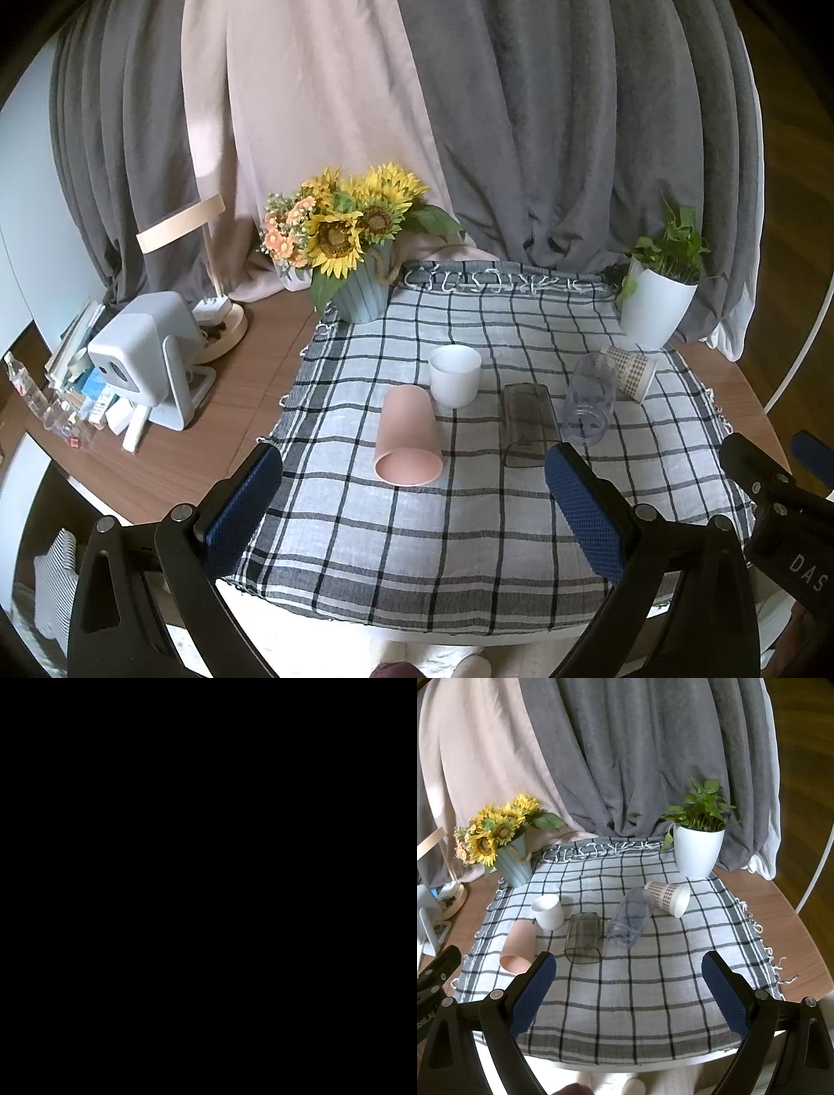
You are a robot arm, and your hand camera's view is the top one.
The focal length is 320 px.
[request] I'd like to know the width of the pink cup at pixel column 407, row 436. In mm, please. Digits only.
[reply] 68
[request] Estimate the white cup at pixel column 455, row 374's real width, not how big it looks in the image. In mm, please. Digits only.
[reply] 63
[request] Is the pink cup at pixel column 407, row 436 nearer to the camera than the white cup at pixel column 455, row 374, or the other way round?
[reply] pink cup
